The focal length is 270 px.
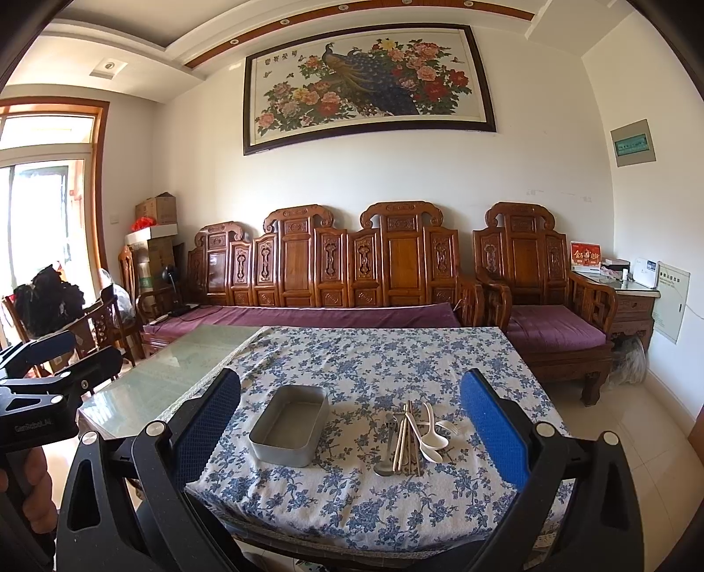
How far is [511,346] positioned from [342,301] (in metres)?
1.132

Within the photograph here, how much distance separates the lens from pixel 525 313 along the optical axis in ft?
4.205

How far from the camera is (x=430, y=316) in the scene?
1420mm

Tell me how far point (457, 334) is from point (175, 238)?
2.414 meters

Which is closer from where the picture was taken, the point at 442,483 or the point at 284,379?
the point at 442,483

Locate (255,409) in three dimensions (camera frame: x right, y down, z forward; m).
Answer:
(-0.237, 0.281, 0.609)

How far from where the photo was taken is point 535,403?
51.4 centimetres

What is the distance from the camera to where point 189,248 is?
2094mm

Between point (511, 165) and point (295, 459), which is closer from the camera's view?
point (295, 459)

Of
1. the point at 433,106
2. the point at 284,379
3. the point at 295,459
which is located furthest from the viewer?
the point at 433,106

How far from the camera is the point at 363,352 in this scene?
88.4cm

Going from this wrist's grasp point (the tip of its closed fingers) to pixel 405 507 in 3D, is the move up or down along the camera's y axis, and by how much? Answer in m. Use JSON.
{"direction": "down", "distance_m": 0.302}

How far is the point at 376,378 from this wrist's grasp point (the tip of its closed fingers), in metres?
0.632

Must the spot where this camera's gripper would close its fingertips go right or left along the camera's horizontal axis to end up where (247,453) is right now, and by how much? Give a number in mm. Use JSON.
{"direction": "left", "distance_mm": 213}

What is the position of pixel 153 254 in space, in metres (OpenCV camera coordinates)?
(-1.601, -0.342, 1.759)

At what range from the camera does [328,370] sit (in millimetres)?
784

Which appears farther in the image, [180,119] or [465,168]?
[180,119]

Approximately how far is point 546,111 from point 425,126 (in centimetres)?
98.4

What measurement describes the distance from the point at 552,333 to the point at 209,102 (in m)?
2.989

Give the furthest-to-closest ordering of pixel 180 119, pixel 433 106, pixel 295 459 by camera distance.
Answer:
1. pixel 180 119
2. pixel 433 106
3. pixel 295 459

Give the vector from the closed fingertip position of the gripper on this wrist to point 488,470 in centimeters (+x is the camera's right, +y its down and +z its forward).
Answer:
(25.0, 27.9, 24.3)

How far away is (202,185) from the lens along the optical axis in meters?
1.918

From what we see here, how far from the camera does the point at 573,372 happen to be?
938 millimetres

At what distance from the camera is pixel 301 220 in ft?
5.845

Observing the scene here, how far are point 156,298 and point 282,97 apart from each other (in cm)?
180.0

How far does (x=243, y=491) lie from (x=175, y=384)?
19.61 inches

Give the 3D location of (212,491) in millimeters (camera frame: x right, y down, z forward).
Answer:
(-252, 355, 353)
